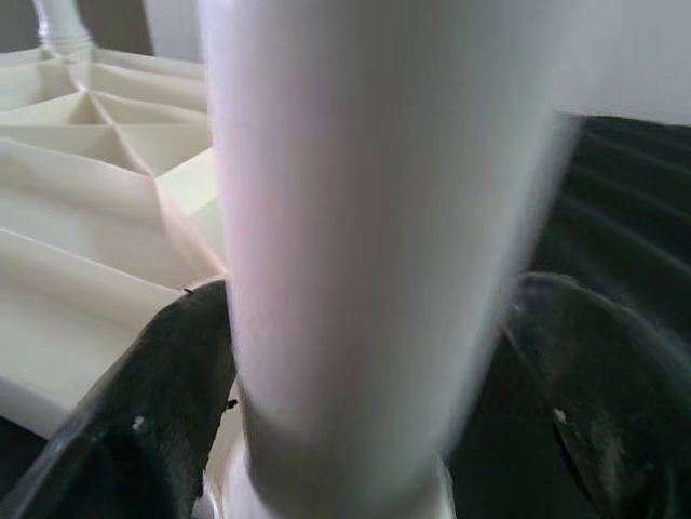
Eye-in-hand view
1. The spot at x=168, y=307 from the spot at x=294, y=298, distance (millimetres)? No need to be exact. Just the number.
31
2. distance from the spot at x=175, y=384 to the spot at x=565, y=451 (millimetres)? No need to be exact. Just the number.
70
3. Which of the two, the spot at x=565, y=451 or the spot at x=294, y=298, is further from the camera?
spot at x=565, y=451
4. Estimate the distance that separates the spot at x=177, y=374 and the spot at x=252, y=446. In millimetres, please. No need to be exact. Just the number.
20
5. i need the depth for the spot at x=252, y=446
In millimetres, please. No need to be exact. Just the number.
73
